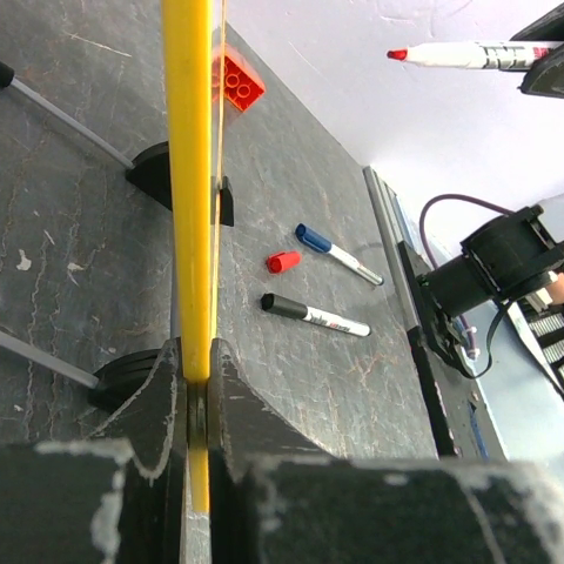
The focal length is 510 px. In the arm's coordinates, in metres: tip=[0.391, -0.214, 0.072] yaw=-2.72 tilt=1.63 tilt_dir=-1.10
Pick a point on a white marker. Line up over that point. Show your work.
White marker: at (508, 55)
Where the gripper would land: (81, 434)
Gap right in the image: about 0.064 m
Gap up in the image: about 0.107 m
Image right, in the arm's axes = (cos(yaw), sin(yaw)) = (cos(-2.72), sin(-2.72)) = (-0.912, -0.409)
Image up, in the arm's axes = (-sin(yaw), cos(yaw)) = (0.409, -0.912)
Move = gap right * image right + gap up * image up = 0.064 * (-0.912, -0.409) + 0.107 * (0.409, -0.912) = (-0.015, -0.124) m
New position = tip + move = (0.391, -0.214) + (-0.015, -0.124) = (0.376, -0.338) m
Distance to move = sqrt((-0.015)^2 + (-0.124)^2) = 0.125 m
Lined up before the move (within 0.02 m)? 0.125 >= 0.02, so no
